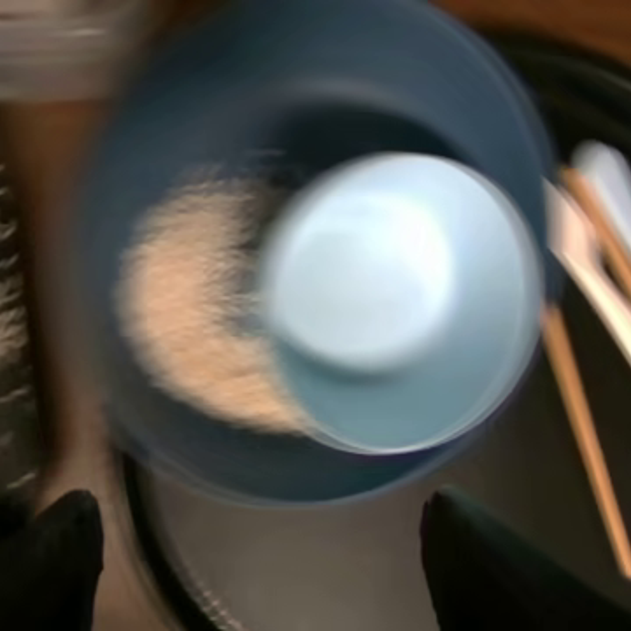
If the black tray located at (246,561) were picked up and set down at the small teal bowl located at (402,263), it would have traveled across the image to the right.
Looking at the image, the black tray located at (246,561) is positioned relative to the small teal bowl located at (402,263) in this vertical direction: down.
